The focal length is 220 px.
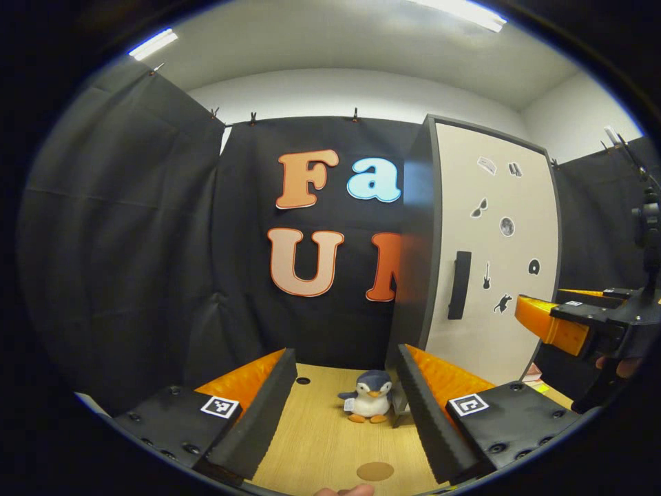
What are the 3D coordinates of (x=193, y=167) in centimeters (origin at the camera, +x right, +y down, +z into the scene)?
(-61.6, -40.6, 77.8)

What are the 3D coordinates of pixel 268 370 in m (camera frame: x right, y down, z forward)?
(-0.038, 0.083, 0.110)

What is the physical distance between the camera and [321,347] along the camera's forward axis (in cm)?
87.4

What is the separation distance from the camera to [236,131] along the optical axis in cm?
95.8

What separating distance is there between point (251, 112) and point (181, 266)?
3.329 feet

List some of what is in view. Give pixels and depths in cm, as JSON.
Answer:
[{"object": "plush penguin", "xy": [370, 405], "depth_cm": 46.7}]

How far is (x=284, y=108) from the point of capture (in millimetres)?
987

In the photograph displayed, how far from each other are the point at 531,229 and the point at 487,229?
0.461 ft

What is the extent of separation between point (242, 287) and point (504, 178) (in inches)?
41.45

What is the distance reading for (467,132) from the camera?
1.230ft

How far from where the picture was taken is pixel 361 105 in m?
0.97

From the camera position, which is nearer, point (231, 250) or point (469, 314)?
point (469, 314)

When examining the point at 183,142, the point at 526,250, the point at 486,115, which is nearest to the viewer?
the point at 526,250

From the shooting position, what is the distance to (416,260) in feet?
1.67

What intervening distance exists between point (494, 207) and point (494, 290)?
0.648 feet

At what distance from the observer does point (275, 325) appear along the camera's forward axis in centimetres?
92.1

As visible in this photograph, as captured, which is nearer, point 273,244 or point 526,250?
point 526,250

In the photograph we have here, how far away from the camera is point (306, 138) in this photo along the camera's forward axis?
3.123 ft
